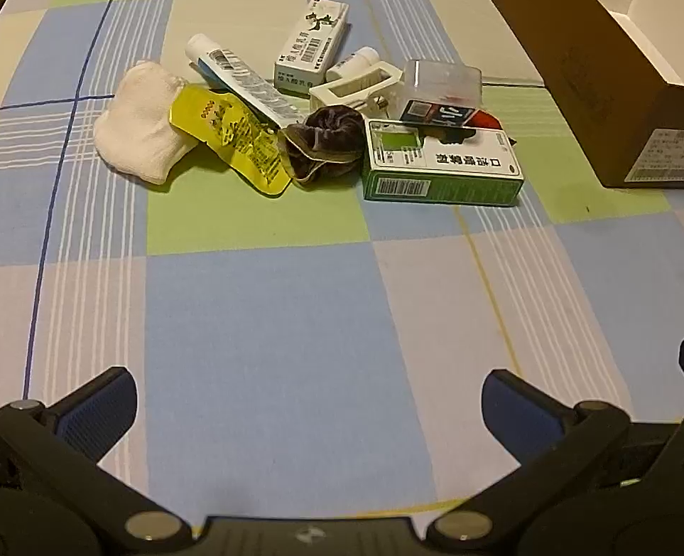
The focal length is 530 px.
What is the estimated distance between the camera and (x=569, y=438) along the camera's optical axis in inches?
3.30

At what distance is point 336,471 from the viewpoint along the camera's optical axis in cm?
26.7

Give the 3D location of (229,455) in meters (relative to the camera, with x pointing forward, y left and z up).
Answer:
(0.264, 0.058, -0.094)

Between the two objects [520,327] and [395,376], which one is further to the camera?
[520,327]

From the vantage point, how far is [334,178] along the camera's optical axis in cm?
38.1

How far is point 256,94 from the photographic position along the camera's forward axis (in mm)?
399

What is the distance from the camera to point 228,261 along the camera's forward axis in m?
0.330

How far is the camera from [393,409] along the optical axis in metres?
0.290

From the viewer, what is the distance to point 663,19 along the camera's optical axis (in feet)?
1.831

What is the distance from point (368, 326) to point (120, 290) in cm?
15.4

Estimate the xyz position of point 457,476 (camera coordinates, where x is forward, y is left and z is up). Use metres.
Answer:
(0.272, -0.064, -0.109)

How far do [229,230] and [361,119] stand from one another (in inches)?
5.00

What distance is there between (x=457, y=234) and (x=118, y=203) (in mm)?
238

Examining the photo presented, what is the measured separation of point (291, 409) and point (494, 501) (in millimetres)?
224

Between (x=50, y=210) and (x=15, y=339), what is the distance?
103 millimetres

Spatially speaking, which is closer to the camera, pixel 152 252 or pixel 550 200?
pixel 152 252

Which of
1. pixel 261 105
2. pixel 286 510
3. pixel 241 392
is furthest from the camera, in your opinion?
pixel 261 105

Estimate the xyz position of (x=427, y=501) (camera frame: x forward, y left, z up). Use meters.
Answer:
(0.263, -0.047, -0.119)

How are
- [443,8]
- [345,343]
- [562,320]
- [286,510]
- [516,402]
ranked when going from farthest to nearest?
[443,8] → [562,320] → [345,343] → [286,510] → [516,402]

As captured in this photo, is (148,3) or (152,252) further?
(148,3)

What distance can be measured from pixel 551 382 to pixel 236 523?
0.289 m

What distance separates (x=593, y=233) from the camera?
1.266 ft

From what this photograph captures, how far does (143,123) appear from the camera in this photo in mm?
345
